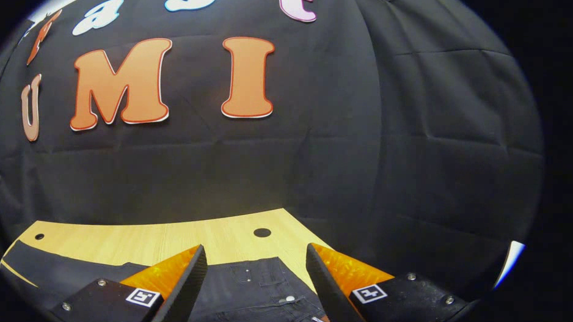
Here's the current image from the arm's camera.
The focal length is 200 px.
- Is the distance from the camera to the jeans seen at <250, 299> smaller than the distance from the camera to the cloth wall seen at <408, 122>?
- Yes.
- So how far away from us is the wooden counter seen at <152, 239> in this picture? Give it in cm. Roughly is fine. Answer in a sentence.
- In this image, the depth of the wooden counter seen at <152, 239> is roughly 42 centimetres.
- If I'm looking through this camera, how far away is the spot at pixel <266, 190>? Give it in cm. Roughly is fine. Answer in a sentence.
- Looking through the camera, the spot at pixel <266, 190> is about 67 centimetres away.
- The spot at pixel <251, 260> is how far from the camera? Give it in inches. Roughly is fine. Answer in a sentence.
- The depth of the spot at pixel <251, 260> is 16 inches.
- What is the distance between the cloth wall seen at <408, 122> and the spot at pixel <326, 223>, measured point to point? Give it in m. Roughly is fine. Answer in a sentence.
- The cloth wall seen at <408, 122> and the spot at pixel <326, 223> sit about 0.58 metres from each other.
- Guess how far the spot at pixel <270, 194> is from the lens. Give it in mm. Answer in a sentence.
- In this image, the depth of the spot at pixel <270, 194> is roughly 688 millimetres.
